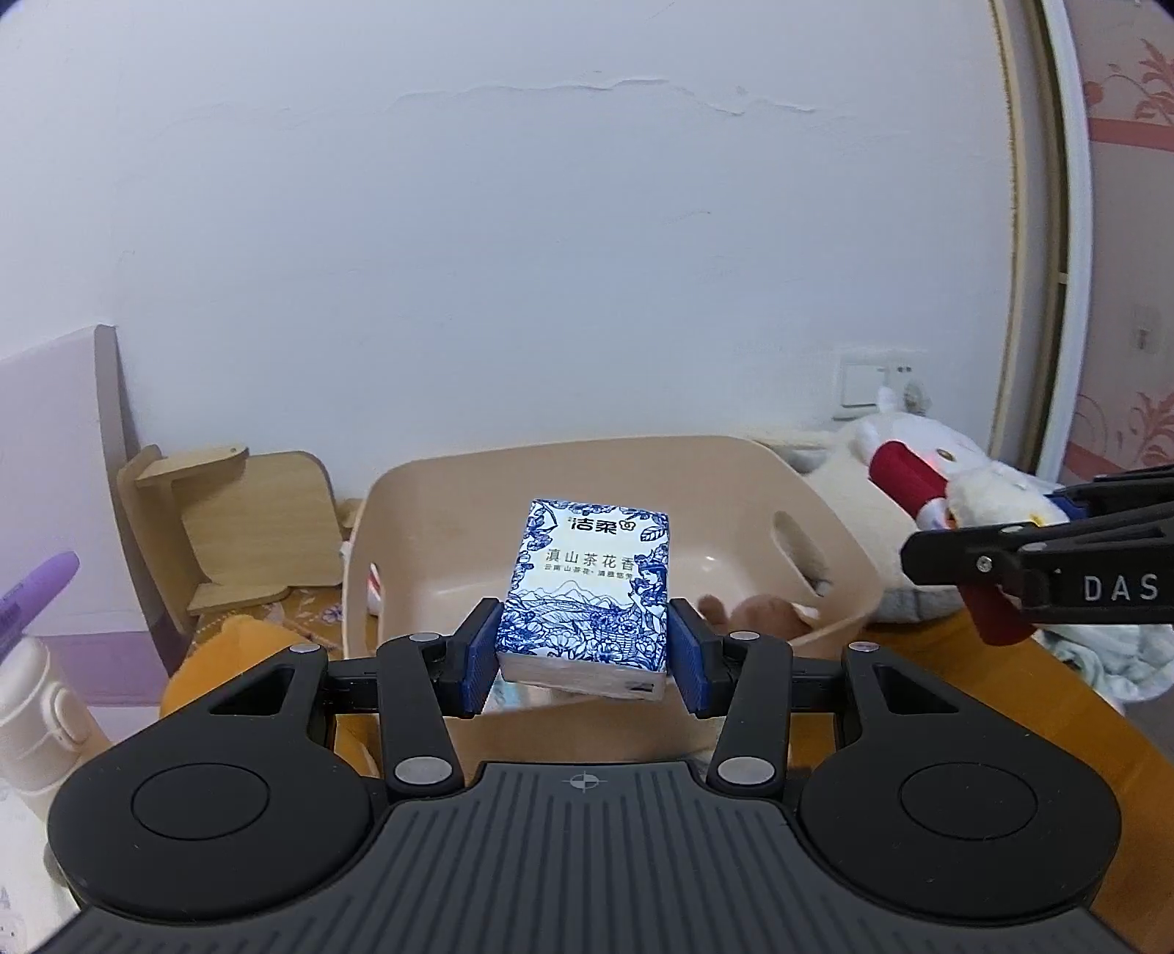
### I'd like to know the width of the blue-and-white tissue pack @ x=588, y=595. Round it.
I'd estimate 4cm.

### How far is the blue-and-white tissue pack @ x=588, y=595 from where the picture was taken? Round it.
14cm, roughly.

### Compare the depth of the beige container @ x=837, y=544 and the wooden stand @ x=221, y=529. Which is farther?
the wooden stand

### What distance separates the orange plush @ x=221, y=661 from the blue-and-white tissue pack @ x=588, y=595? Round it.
I'd say 24cm.

